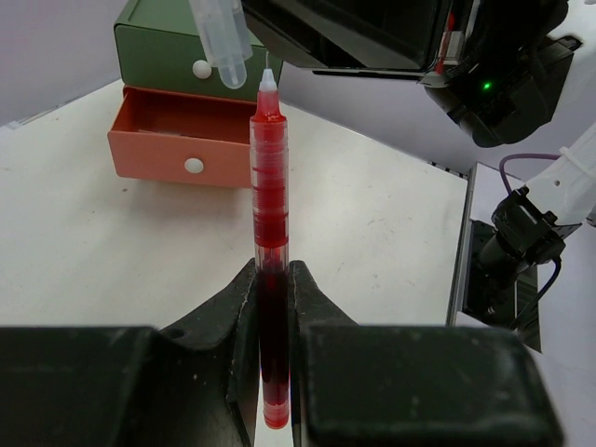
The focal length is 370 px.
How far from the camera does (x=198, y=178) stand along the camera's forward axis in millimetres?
444

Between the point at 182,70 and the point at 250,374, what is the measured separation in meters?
0.412

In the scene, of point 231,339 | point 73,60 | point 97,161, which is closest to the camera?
point 231,339

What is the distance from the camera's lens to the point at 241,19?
0.260 feet

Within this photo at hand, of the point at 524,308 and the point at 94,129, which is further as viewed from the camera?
the point at 94,129

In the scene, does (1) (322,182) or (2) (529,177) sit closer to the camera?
(1) (322,182)

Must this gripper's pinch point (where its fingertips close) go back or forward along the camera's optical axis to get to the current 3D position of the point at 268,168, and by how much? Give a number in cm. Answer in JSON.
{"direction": "back", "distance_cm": 5.6}

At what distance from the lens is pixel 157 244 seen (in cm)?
47.4

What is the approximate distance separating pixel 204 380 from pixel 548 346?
589 mm

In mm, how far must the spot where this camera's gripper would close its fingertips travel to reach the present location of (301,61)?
81

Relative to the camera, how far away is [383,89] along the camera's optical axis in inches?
28.87

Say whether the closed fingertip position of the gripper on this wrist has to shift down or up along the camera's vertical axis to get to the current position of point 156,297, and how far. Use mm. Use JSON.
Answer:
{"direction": "down", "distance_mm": 65}

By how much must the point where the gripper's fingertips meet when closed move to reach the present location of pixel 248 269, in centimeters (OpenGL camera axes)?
(-1.0, 0.2, 2.0)

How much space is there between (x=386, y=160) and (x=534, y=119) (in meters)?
0.477

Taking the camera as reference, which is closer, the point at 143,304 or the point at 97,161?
the point at 143,304

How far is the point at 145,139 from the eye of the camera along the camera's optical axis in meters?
0.398

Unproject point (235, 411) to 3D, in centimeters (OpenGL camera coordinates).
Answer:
(-1.1, -3.8, -7.5)

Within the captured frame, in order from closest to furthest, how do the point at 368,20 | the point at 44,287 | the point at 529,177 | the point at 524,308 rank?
1. the point at 368,20
2. the point at 44,287
3. the point at 524,308
4. the point at 529,177

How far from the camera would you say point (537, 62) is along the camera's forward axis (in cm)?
21.4

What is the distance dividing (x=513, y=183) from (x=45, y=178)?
82.4cm

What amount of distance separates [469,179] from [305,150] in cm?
34.0

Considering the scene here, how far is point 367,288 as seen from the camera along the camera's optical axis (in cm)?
49.4

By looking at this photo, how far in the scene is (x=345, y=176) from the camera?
2.123 ft

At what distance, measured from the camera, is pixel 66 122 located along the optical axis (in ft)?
1.951

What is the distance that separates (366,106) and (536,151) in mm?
341

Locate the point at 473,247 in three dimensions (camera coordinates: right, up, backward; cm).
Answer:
(28.7, -3.2, -57.2)

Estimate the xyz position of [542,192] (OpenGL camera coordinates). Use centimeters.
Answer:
(30.5, 4.2, -43.8)
